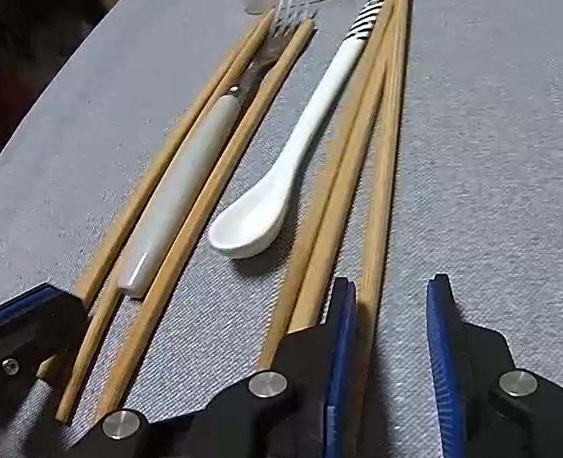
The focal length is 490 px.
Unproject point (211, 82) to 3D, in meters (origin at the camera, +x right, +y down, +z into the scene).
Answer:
(-0.038, -0.073, 0.239)

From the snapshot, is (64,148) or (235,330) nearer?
(235,330)

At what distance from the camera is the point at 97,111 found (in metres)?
0.273

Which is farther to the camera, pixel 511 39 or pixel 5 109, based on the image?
pixel 5 109

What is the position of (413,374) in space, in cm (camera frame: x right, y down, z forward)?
(3.3, 3.8, 11.8)

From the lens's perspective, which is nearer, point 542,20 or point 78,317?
point 78,317

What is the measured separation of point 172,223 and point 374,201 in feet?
0.242

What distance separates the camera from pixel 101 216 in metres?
0.205

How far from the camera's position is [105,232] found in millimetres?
197

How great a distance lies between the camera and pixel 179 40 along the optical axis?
0.298m

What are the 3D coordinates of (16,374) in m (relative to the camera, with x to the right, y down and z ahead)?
(-0.086, 0.047, 0.133)

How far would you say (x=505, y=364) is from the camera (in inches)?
3.31

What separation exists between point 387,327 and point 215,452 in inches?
2.82

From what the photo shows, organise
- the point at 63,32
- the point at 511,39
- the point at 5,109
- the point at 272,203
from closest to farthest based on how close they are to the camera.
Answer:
the point at 272,203
the point at 511,39
the point at 5,109
the point at 63,32

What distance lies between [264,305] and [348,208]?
0.042 meters

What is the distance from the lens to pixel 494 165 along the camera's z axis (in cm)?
14.9

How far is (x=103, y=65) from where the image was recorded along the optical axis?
12.56 inches

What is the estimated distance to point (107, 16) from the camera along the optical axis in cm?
40.6

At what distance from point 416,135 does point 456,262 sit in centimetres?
5.8

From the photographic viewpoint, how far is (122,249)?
189 millimetres

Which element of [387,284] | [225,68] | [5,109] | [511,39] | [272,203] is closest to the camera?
[387,284]

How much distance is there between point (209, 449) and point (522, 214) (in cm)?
11.3
